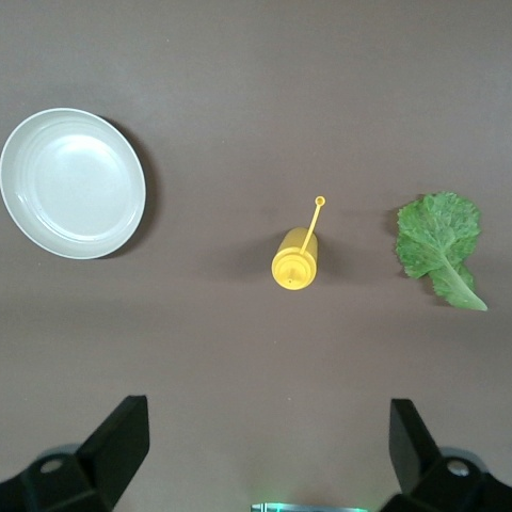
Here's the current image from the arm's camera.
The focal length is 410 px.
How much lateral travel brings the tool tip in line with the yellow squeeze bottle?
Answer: right by 0.7 cm
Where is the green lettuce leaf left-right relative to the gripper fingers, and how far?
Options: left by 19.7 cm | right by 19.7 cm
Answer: right by 19.7 cm
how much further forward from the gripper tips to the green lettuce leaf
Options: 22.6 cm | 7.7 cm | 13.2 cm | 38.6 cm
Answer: 38.6 cm
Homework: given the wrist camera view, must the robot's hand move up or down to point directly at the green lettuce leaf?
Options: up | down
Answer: up
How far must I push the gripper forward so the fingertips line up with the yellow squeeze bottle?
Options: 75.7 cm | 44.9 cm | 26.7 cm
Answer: 26.7 cm
